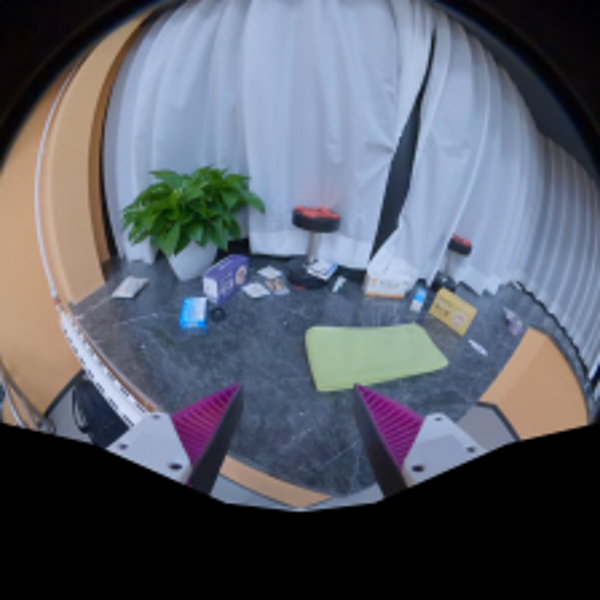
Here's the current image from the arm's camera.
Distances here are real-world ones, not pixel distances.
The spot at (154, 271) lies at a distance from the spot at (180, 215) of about 38.3 centimetres.
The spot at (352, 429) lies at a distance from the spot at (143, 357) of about 52.6 centimetres.
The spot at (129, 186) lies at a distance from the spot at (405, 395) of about 116.9 centimetres.
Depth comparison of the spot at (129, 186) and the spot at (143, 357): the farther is the spot at (129, 186).
